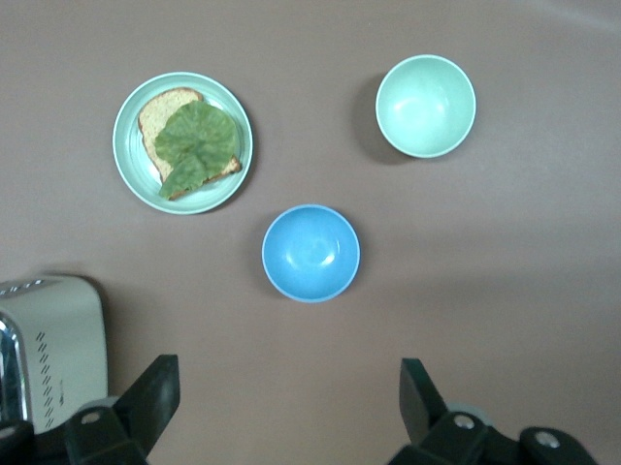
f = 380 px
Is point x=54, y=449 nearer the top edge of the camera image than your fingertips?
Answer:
No
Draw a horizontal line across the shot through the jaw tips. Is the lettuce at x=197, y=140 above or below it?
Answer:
Above
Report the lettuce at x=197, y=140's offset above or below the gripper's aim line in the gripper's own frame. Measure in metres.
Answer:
Up 0.165 metres
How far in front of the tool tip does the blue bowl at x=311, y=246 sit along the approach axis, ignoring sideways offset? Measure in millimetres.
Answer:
Around 405 millimetres
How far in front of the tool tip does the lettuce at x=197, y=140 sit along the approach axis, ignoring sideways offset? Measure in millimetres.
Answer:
Around 380 millimetres
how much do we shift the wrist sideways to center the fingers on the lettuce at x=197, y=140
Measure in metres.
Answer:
Left 0.154 metres
